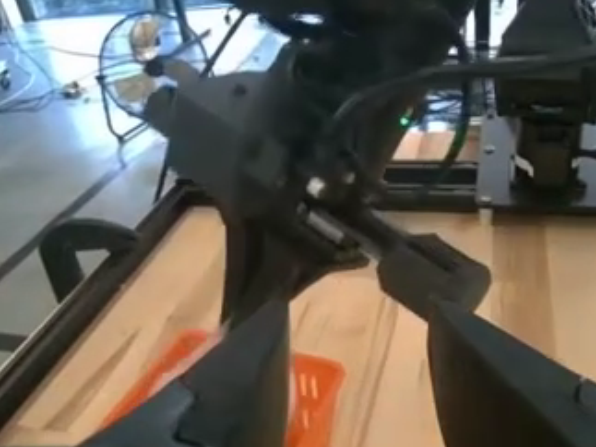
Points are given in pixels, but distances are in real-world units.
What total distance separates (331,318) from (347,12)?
0.297 m

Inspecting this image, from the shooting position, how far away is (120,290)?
533mm

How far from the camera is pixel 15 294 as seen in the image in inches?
81.01

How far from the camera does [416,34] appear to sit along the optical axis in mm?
227

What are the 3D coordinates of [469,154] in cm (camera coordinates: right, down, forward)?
(18.8, -7.6, 65.0)

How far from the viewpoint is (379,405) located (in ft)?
1.257

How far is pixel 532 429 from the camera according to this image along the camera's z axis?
6.6cm

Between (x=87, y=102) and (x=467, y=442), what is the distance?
158.33 inches

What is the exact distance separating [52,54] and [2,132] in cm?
107.5

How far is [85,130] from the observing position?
3389mm

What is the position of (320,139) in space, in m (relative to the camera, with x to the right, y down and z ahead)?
(0.008, -0.031, 0.219)

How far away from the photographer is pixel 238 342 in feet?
0.279

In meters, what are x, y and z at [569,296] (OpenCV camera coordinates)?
(0.205, 0.055, 0.444)

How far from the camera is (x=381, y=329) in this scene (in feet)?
1.451

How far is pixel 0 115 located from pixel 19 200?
4.458 feet

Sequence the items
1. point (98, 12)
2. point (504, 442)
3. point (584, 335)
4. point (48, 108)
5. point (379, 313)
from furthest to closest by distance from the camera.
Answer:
point (98, 12) > point (48, 108) > point (379, 313) > point (584, 335) > point (504, 442)

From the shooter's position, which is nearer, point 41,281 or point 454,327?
point 454,327

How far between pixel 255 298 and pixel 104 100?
342.6cm

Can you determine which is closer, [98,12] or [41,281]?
[41,281]

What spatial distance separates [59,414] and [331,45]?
327mm

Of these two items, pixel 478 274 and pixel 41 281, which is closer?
pixel 478 274

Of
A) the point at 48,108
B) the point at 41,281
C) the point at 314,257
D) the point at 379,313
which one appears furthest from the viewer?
the point at 48,108

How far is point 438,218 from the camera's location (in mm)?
560
